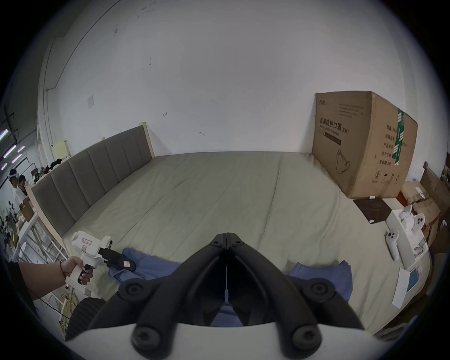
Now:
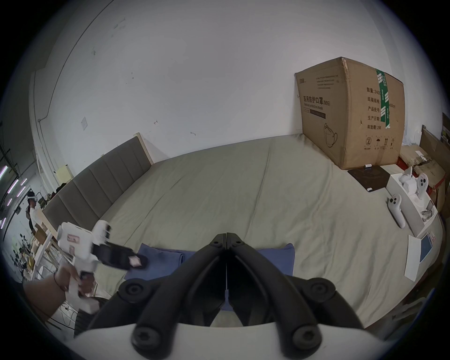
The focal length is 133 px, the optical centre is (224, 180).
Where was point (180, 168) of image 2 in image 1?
[184, 168]
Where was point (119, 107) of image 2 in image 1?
[130, 91]
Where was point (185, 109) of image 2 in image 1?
[198, 107]
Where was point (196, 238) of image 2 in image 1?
hidden
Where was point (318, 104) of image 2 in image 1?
[335, 130]
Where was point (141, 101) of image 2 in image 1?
[154, 90]
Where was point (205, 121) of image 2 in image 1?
[217, 123]
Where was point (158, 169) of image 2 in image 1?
[159, 164]
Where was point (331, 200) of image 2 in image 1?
[337, 228]
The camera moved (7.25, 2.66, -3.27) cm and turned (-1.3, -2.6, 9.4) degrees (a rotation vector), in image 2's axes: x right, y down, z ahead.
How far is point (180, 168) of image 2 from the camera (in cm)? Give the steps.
Same point in image 1: (184, 168)
Lens distortion: small
With the camera's turn undone = (184, 168) rotated by (1.3, 2.6, -9.4) degrees = (189, 171)
Disparity in x = 189 − 180 = 9 px, too small to triangulate
Depth by eye ≈ 93.8 cm
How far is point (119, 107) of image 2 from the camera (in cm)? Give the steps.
Same point in image 1: (130, 91)
Lens distortion: too large to triangulate
Depth by eye ≈ 101.3 cm
